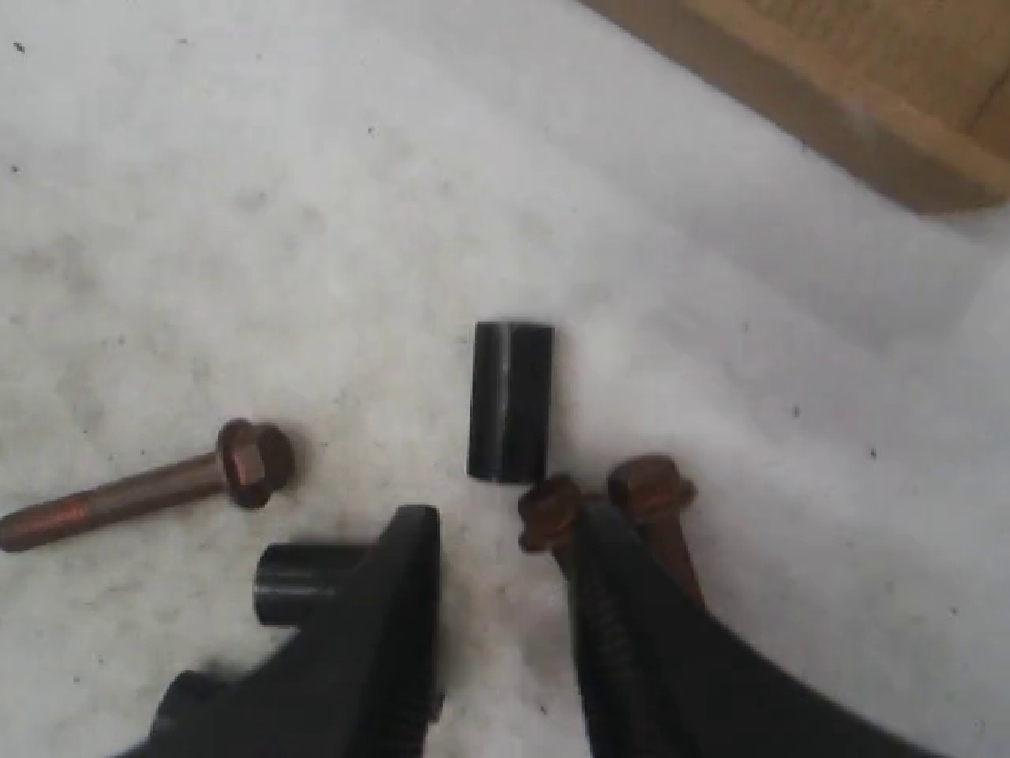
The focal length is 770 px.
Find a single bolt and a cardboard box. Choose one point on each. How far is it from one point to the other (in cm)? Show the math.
Single bolt: at (150, 495), depth ≈ 18.0 cm
Cardboard box: at (821, 95), depth ≈ 14.0 cm
Difference across the image ≈ 16.0 cm
Depth difference = 18.0 − 14.0 = 4.0 cm
Distance = √(difference across the image² + depth difference²) = √(16.0² + 4.0²) = 16.5 cm
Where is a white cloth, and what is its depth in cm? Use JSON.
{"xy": [239, 190], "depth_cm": 18.6}
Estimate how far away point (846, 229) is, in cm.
17.4
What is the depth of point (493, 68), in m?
0.180
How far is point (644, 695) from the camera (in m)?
0.073
